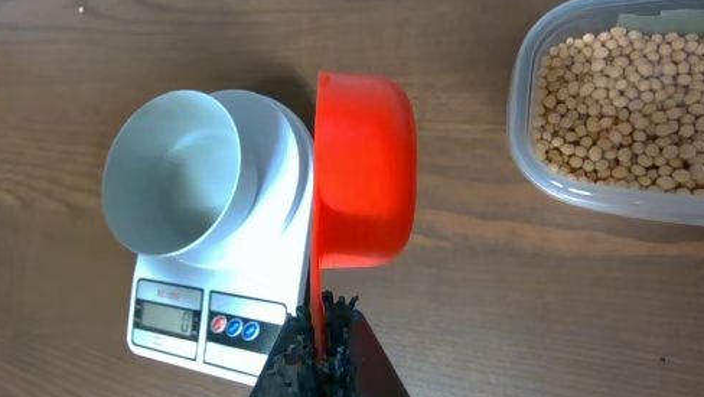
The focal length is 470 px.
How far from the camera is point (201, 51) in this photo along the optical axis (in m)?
0.439

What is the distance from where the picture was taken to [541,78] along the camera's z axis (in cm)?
27.3

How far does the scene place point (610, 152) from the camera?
25.6cm

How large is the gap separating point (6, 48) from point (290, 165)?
0.475 m

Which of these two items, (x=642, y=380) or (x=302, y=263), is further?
(x=302, y=263)

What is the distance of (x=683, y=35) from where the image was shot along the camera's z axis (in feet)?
0.864

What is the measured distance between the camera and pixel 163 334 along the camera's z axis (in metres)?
0.364

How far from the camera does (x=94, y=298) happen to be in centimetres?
41.6

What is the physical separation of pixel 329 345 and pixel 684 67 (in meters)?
0.267

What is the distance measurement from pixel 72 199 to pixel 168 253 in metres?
0.223

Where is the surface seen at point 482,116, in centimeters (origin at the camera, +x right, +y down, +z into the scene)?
(9.2, -5.9, 34.0)

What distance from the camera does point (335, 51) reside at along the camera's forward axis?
390 millimetres

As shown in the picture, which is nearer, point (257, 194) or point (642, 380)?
point (642, 380)

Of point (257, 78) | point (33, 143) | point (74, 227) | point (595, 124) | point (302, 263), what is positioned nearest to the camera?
point (595, 124)

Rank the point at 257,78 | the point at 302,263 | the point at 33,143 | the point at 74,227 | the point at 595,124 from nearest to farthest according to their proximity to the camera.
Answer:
1. the point at 595,124
2. the point at 302,263
3. the point at 257,78
4. the point at 74,227
5. the point at 33,143

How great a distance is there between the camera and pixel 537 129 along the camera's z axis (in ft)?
0.870

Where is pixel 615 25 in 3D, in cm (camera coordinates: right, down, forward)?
(14.5, -9.6, 26.7)

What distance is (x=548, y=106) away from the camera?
26.9cm

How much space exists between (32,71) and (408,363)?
531mm

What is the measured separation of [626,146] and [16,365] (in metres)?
0.534

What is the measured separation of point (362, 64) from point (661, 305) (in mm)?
257

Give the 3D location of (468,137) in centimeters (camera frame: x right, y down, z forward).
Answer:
(8.2, -4.3, 34.0)

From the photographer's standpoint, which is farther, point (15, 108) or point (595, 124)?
point (15, 108)
